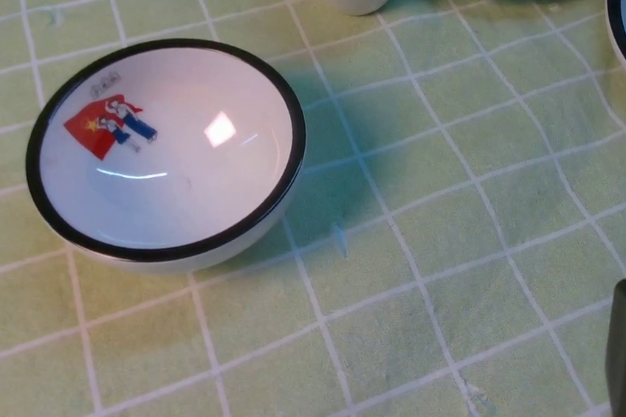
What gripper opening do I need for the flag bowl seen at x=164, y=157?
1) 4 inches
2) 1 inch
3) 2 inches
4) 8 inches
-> 1) 4 inches
